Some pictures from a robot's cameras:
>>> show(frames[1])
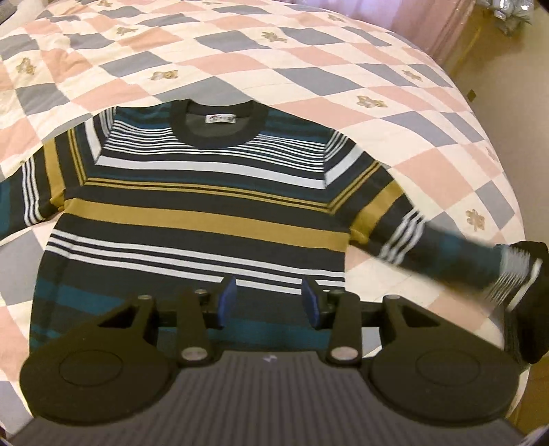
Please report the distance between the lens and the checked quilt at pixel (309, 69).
56.4 centimetres.
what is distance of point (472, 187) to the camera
44.5 centimetres.
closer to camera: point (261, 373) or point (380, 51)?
Point (261, 373).
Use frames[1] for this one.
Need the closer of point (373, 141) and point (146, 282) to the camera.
Point (146, 282).
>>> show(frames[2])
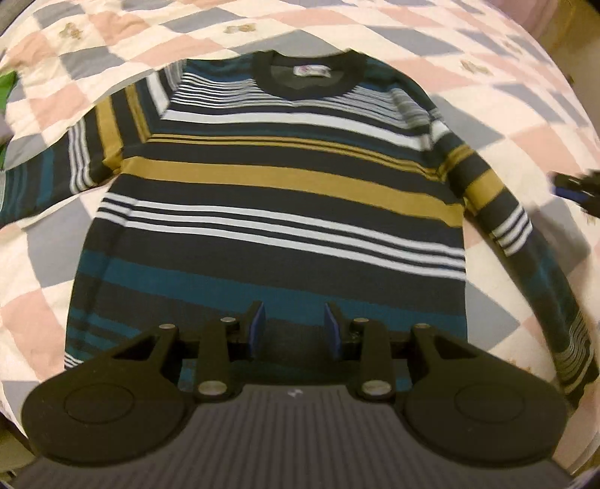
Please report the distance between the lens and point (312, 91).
35.5 centimetres.
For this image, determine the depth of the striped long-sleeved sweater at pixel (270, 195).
29.5 centimetres.
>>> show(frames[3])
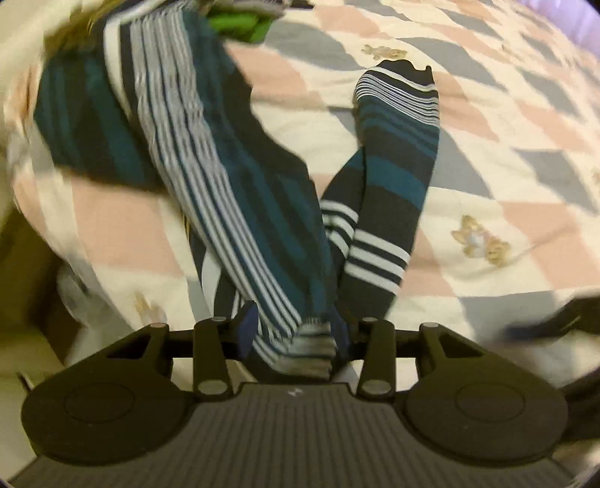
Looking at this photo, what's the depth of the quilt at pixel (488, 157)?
26.7 centimetres.
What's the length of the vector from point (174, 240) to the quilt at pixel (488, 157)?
37.4 centimetres.
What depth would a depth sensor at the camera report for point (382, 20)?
39.9 centimetres.
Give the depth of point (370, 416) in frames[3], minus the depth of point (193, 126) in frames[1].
-36.9 centimetres.
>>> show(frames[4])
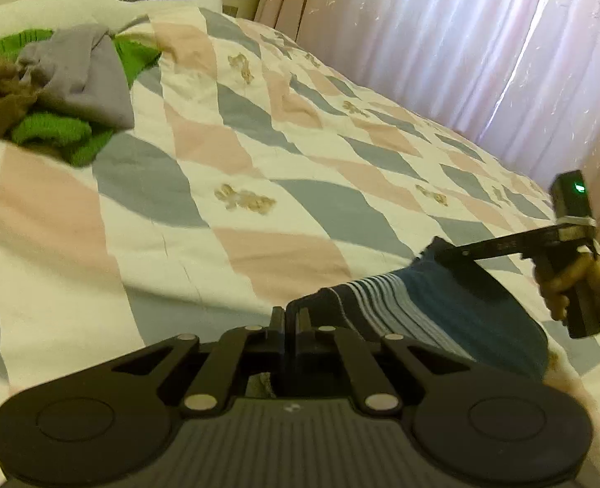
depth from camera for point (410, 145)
71.9 centimetres.
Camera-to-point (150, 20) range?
48.6 centimetres.
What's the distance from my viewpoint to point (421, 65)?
135.9 centimetres.
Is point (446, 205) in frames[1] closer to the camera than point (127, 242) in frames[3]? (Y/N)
N.
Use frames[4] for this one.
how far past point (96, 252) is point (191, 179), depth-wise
13.9 centimetres.
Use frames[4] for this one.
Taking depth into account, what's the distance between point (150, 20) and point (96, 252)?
57.5 centimetres.
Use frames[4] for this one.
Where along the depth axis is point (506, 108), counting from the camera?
128.1 centimetres.
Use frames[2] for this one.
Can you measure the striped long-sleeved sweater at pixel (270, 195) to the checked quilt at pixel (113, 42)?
61.6 centimetres.
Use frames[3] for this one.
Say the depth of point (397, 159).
26.5 centimetres.
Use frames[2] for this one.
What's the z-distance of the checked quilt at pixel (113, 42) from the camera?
43.7 centimetres.
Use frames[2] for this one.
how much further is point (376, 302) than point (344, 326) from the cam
15.3 centimetres.
